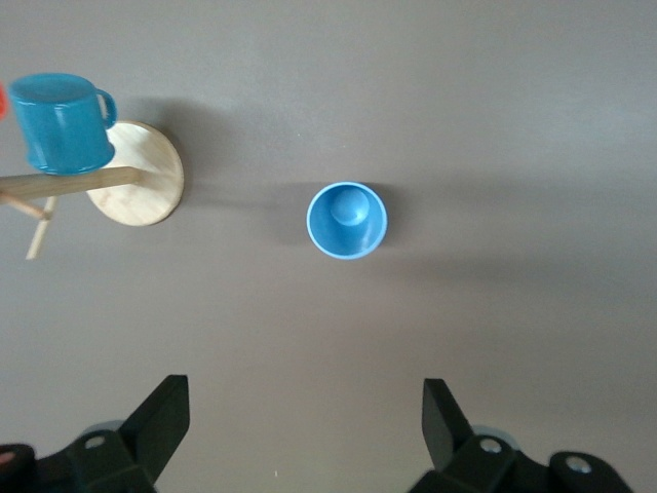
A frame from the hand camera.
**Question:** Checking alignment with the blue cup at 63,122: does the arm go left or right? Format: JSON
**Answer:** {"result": "left"}

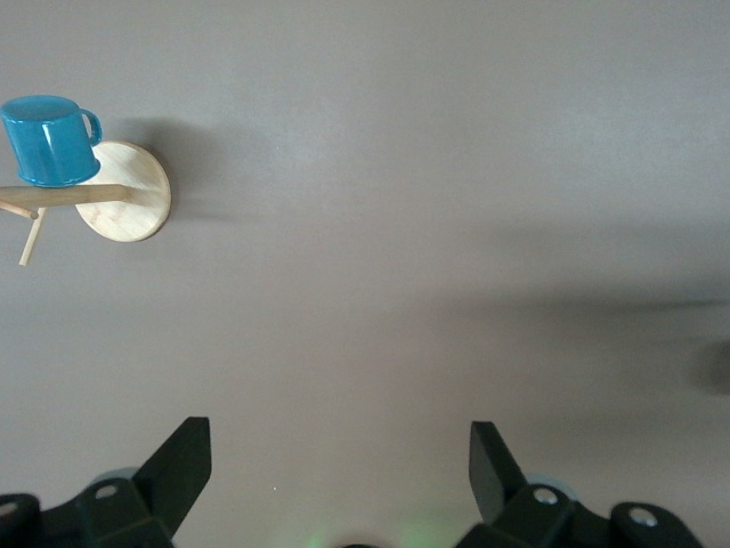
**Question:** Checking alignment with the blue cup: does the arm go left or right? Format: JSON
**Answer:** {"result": "left"}

